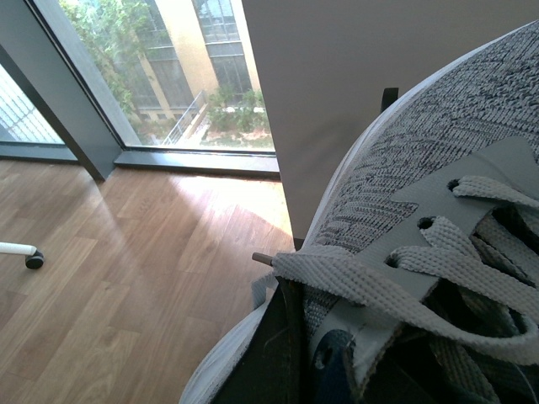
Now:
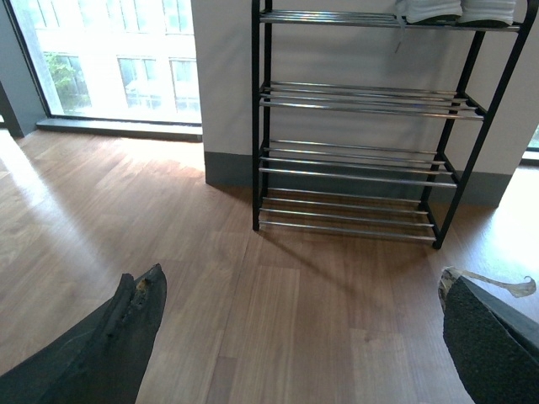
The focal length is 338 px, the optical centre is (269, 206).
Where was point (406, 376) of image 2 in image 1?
hidden
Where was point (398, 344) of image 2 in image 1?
hidden
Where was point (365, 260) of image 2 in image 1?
hidden
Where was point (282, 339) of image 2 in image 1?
hidden
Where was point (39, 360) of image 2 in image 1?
on the gripper
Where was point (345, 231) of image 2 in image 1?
hidden
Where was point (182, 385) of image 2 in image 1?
hidden
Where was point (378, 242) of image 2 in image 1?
hidden
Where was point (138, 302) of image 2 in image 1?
on the gripper
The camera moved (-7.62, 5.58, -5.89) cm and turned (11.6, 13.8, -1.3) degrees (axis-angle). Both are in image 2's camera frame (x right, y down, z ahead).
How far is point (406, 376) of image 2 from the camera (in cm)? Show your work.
Same point in image 1: hidden, so can't triangulate
Depth ≈ 58.9 cm
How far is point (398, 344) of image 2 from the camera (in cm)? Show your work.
Same point in image 1: hidden, so can't triangulate
Depth ≈ 63.9 cm
